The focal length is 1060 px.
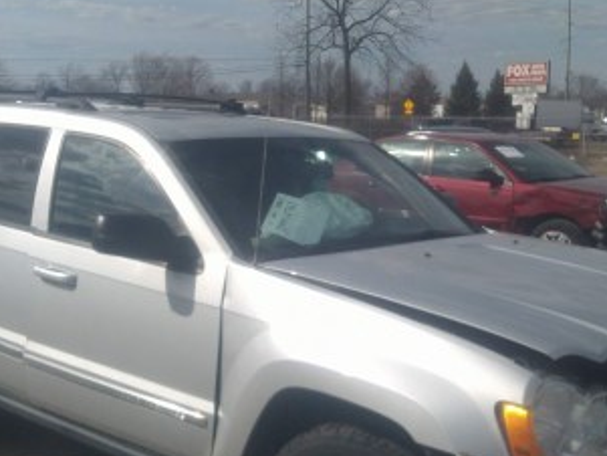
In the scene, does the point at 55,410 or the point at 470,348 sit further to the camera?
the point at 55,410

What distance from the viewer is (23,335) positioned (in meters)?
4.79

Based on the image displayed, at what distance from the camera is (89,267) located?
4.46 metres

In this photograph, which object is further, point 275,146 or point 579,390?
point 275,146

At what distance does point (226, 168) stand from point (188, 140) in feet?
0.68

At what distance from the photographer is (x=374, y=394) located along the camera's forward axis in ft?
10.9

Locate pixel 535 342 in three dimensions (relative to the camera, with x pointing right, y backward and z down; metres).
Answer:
(0.71, -3.22, 0.35)

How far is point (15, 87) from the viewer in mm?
6032

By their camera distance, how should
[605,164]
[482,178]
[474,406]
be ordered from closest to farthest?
[474,406]
[482,178]
[605,164]

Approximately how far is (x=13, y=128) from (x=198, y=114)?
917mm

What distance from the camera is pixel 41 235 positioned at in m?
4.76

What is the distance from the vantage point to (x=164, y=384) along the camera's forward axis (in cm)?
413

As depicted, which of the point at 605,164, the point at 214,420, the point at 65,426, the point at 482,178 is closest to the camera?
the point at 214,420

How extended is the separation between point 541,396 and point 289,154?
2050 mm

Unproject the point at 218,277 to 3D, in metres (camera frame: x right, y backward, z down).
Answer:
(-0.32, -3.97, 0.19)

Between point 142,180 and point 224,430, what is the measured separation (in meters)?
1.19

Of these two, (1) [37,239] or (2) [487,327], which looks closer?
(2) [487,327]

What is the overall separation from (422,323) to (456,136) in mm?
9631

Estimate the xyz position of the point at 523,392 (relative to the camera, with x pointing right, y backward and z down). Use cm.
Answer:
(64, -308, 48)

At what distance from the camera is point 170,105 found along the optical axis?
20.8ft

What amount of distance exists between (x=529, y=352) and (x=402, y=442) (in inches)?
20.2

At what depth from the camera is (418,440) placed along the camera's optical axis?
321cm

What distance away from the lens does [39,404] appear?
4.77m
